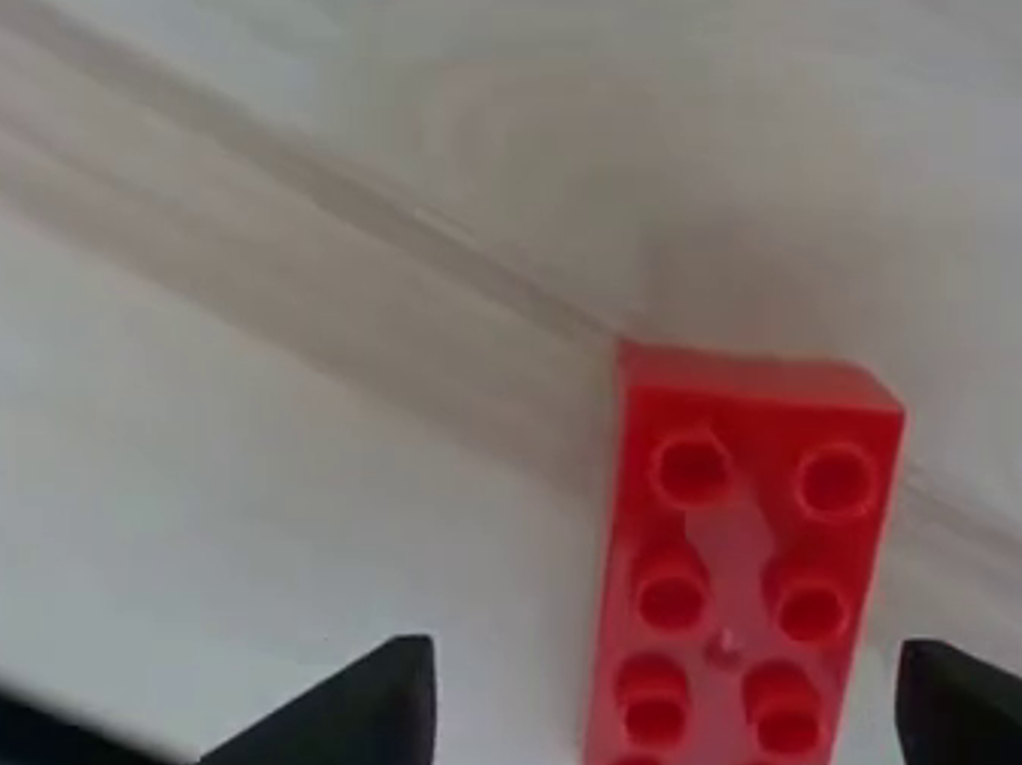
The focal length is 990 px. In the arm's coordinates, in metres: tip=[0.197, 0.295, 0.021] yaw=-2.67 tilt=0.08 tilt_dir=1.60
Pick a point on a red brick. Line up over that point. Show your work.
Red brick: pixel (738, 596)
Spot straight below the gripper: (673, 630)
Error right in the image ≈ 0.007 m
Error up in the image ≈ 0.003 m
Image right, in the arm's axes = (cos(yaw), sin(yaw)) = (cos(-2.67), sin(-2.67)) = (-0.891, -0.454)
Image up, in the arm's axes = (-sin(yaw), cos(yaw)) = (0.454, -0.891)
Move = error right · image right + error up · image up = 0.007 · (-0.891, -0.454) + 0.003 · (0.454, -0.891) = (-0.005, -0.006) m
New position = tip + move = (0.197, 0.295) + (-0.005, -0.006) = (0.192, 0.289) m
Length of the move = √((-0.005)² + (-0.006)²) = 0.008 m
Lined up to begin with (within 0.02 m)? 0.008 < 0.02, so yes
